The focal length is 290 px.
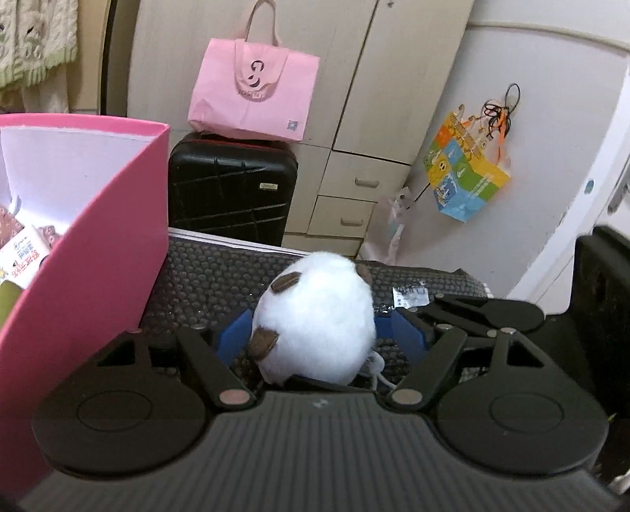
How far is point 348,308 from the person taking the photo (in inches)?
5.64

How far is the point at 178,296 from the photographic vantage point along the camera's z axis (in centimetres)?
19.9

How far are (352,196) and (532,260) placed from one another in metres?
0.72

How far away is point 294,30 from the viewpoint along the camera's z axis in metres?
0.69

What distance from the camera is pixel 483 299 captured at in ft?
0.59

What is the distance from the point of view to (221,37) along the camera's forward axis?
0.65 metres

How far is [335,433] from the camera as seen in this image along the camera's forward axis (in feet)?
0.15

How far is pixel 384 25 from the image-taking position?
71.7cm

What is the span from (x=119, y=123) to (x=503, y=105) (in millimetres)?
887

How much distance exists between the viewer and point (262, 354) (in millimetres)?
138

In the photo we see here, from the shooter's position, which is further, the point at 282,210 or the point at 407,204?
the point at 407,204

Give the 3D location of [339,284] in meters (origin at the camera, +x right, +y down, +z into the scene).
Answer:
(0.011, 0.021, 0.148)

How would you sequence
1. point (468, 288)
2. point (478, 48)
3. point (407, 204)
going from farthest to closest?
point (407, 204), point (478, 48), point (468, 288)

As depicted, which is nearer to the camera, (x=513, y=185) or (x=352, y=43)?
(x=513, y=185)

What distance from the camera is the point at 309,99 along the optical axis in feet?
2.36

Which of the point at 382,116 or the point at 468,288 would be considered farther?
the point at 382,116

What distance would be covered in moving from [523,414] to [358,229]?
1214 millimetres

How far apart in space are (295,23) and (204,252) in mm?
771

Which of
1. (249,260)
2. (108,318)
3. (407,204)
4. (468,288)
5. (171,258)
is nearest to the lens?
(108,318)

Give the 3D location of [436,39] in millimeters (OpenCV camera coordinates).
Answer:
(399, -689, 764)

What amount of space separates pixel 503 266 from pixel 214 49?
0.94 m

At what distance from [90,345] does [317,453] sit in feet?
0.38

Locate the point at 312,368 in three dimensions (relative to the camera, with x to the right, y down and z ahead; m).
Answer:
(-0.003, 0.060, 0.133)
